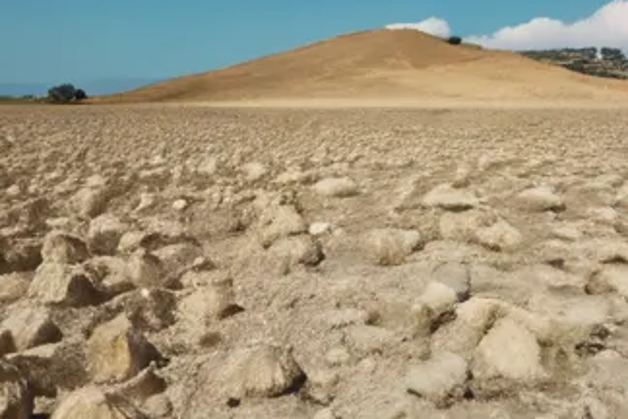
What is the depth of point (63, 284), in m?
2.623
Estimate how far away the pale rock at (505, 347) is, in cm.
198.8
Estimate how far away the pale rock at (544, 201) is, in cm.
431.6
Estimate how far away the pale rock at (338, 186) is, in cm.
502.3
